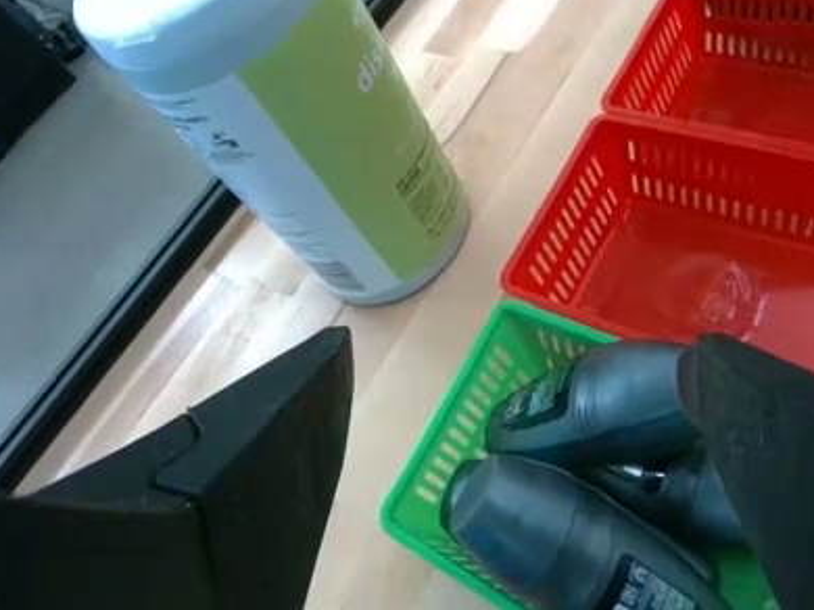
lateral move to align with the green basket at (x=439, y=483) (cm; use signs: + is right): -2.1
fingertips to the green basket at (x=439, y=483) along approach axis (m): 0.145
